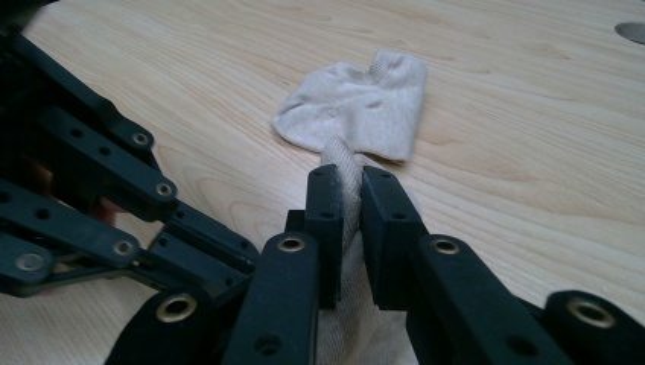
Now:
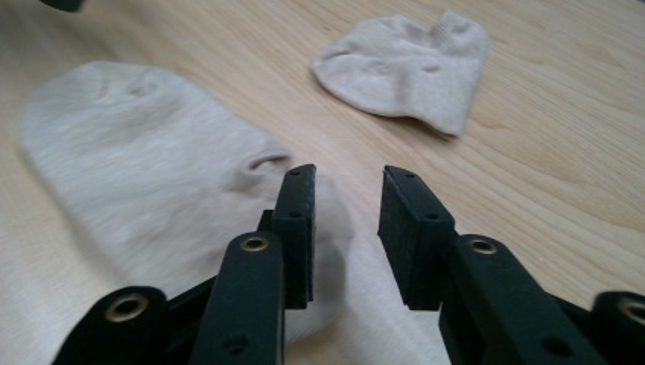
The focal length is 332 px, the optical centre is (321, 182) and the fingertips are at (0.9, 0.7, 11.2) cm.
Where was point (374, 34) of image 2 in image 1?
[320, 83]
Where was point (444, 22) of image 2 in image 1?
[378, 61]
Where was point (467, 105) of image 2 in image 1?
[412, 130]
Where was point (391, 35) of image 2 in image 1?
[336, 81]
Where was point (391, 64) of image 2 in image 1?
[339, 107]
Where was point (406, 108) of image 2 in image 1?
[355, 145]
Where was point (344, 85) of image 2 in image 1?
[301, 134]
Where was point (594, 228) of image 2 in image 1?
[545, 222]
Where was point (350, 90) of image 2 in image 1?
[307, 137]
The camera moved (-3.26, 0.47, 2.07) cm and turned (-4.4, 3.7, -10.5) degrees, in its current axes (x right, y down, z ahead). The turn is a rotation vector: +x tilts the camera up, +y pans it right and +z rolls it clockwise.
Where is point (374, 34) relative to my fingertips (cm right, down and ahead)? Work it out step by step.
Same point in image 1: (320, 83)
Lens distortion: small
With the camera's turn undone = (320, 83) rotated by (4.4, -3.7, 10.5) degrees = (319, 54)
Disparity in x = 319 − 374 = -55 px
Pixels from centre = 319 − 321 = -2 px
Depth = (focal length × move right − pixels from centre × move ahead) / disparity = (332 × (-3.26) − (-2) × 2.07) / (-55) = (-1082.32 − (-4.14)) / (-55) = -1078.18 / (-55) = 19.6 cm
Right of the camera = (x − centre x) × depth / focal length = (374 − 321) × 19.6 / 332 = 3.1 cm
Down from the camera = (y − centre y) × depth / focal length = (34 − 182) × 19.6 / 332 = -8.7 cm
From the fingertips = (right, down, depth) − fingertips = (3.1, -8.7, 19.6) − (0.9, 0.7, 11.2) = (2.2, -9.4, 8.4) cm
Would closing now pinch that exact spot? no
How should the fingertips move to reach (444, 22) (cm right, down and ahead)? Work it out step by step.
Same point in image 1: (378, 61)
Lens distortion: small
With the camera's turn undone = (378, 61) rotated by (4.4, -3.7, 10.5) degrees = (381, 44)
Disparity in x = 381 − 444 = -63 px
Pixels from centre = 381 − 321 = 60 px
Depth = (focal length × move right − pixels from centre × move ahead) / disparity = (332 × (-3.26) − 60 × 2.07) / (-63) = (-1082.32 − 124.2) / (-63) = -1206.52 / (-63) = 19.2 cm
Right of the camera ≈ 7.2 cm
Down from the camera ≈ -9.4 cm
From the fingertips = (right, down, depth) − fingertips = (7.2, -9.4, 19.2) − (0.9, 0.7, 11.2) = (6.3, -10.1, 8.0) cm
Would closing now pinch that exact spot? no
